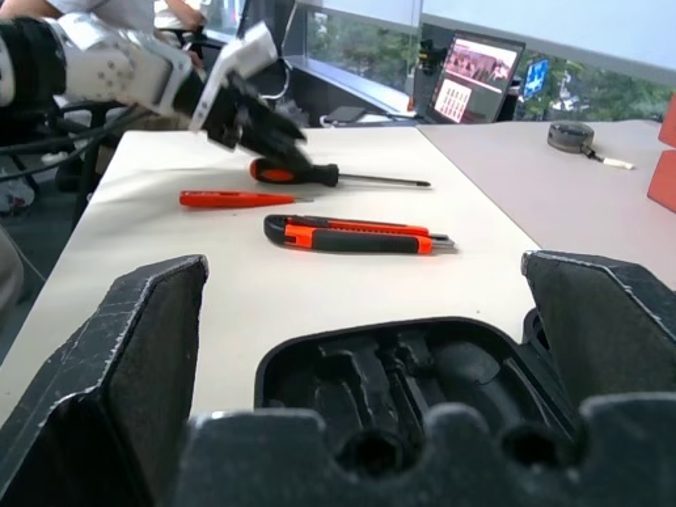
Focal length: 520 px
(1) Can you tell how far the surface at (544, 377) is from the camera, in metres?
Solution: Estimated at 0.261 m.
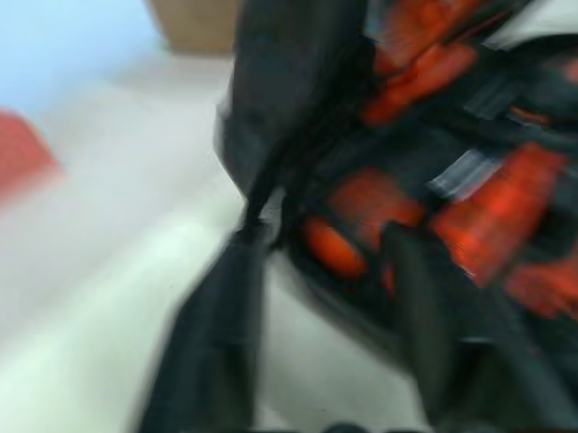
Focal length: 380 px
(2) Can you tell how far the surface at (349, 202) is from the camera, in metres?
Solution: Estimated at 0.153 m.
